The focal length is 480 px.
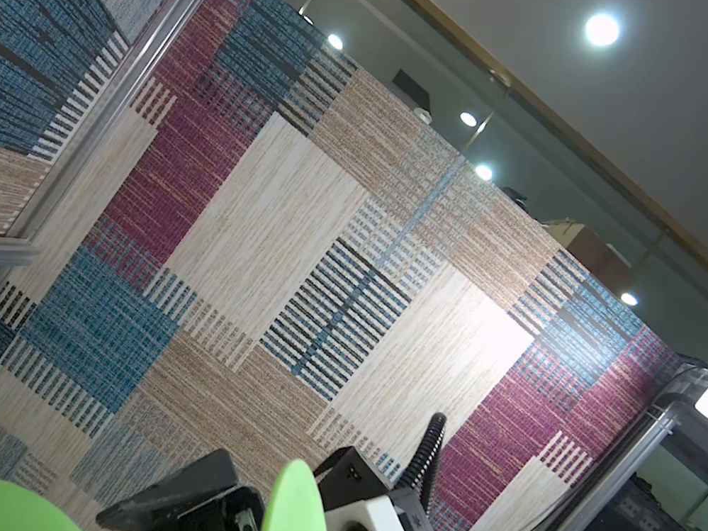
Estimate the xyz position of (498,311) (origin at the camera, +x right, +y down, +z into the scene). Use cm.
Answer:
(22.9, 7.5, 85.7)

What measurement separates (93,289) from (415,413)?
0.589 meters

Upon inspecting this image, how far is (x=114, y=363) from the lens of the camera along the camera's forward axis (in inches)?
29.75

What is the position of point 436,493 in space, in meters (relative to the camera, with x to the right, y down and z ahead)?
(0.136, 0.379, 0.861)

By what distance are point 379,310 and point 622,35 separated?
6.142 ft

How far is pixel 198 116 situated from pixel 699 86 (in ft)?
6.860

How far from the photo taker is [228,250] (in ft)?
2.555

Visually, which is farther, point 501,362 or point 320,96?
point 501,362

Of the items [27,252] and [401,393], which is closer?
[27,252]

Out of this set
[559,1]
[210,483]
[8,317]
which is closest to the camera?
[210,483]

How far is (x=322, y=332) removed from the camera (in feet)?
2.657

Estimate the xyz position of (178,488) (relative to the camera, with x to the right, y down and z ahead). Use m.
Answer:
(-0.088, 0.105, 0.220)

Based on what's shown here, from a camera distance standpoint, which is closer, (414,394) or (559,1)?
(414,394)

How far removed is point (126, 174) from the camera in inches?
29.51

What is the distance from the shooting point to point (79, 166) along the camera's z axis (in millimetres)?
723

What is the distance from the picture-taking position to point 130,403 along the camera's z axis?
763 mm

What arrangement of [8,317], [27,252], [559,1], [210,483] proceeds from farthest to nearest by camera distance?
[559,1] → [8,317] → [27,252] → [210,483]

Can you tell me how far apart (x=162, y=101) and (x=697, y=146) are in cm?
236.0

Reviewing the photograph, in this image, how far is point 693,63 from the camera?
208.2 cm

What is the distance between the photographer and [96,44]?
61.6cm

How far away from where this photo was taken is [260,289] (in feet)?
2.591

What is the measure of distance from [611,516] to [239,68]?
0.987 metres

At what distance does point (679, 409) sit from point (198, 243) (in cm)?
84.1
